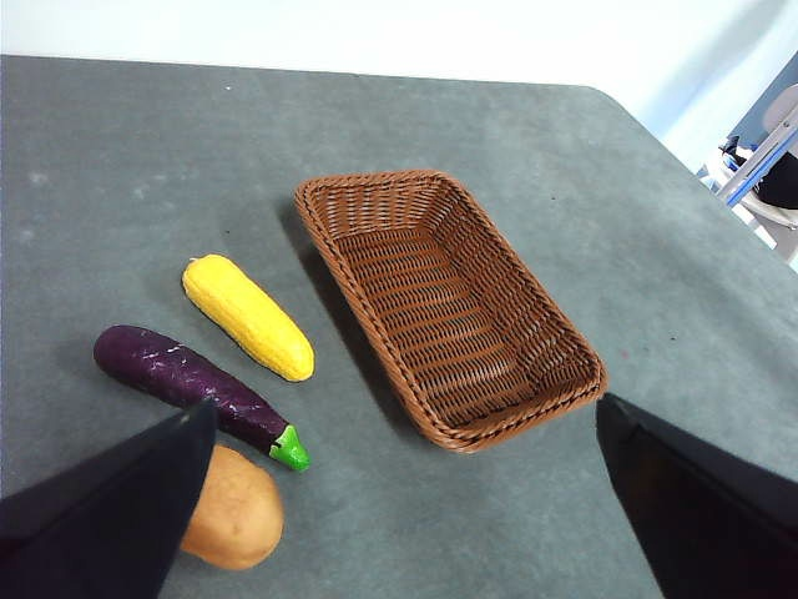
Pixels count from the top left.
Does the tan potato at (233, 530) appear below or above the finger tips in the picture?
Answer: Below.
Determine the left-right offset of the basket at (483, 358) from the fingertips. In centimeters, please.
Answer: Right: 7.1 cm.
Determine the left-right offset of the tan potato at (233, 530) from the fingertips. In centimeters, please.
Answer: Left: 10.0 cm.
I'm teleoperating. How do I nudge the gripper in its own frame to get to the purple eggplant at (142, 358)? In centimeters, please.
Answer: Left: 18.2 cm / down: 10.2 cm / forward: 23.5 cm.
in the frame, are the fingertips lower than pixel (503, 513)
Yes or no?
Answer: No.
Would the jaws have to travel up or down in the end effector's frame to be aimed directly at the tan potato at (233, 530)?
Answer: Down.
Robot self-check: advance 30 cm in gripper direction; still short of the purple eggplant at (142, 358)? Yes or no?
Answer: No.
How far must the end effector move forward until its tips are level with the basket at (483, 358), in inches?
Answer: 14.5 in.
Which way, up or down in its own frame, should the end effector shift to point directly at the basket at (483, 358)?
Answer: Down.
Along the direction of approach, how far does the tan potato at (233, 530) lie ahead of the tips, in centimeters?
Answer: 14.3 cm.
